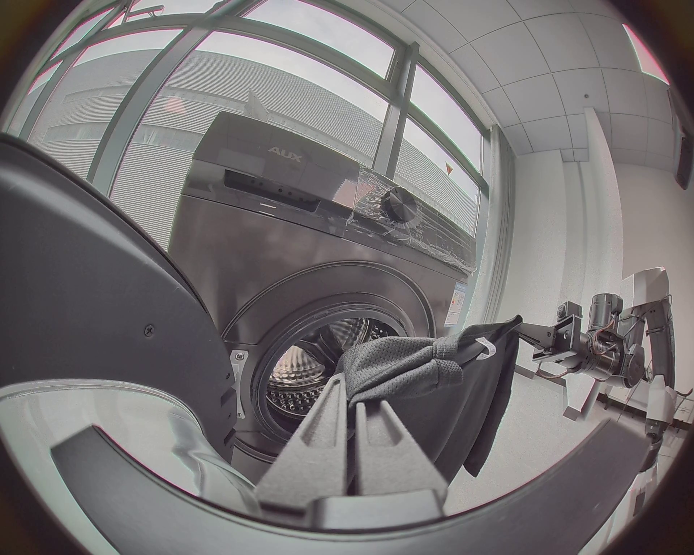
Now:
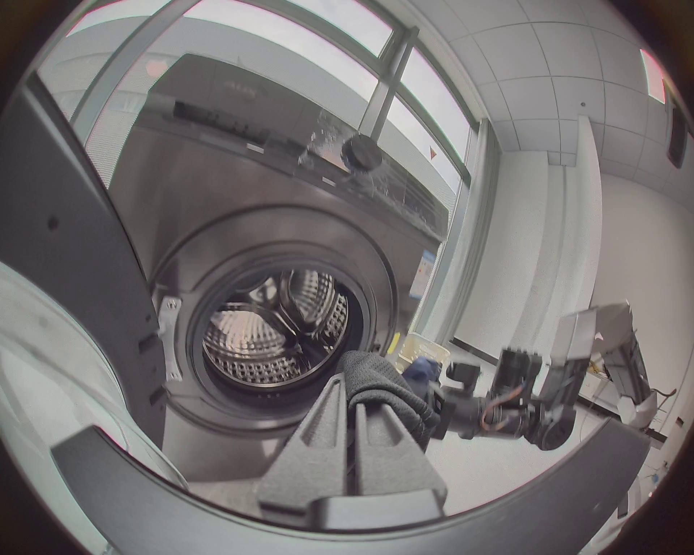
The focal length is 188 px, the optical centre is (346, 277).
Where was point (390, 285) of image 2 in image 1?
[427, 320]
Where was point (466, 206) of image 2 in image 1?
[488, 218]
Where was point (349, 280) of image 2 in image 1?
[392, 320]
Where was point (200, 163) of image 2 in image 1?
[257, 232]
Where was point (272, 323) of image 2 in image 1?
[312, 353]
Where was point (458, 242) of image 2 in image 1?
[483, 254]
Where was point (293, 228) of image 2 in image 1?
[343, 282]
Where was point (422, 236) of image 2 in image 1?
[454, 270]
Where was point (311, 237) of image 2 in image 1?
[359, 288]
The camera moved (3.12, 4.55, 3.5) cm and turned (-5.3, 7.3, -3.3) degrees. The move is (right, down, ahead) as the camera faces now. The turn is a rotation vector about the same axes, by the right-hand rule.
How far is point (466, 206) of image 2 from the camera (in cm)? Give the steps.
Match in image 1: (488, 218)
Lens distortion: too large to triangulate
Depth ≈ 174.5 cm
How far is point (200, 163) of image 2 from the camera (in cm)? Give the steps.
Match in image 1: (257, 232)
Lens distortion: too large to triangulate
Depth ≈ 15.1 cm
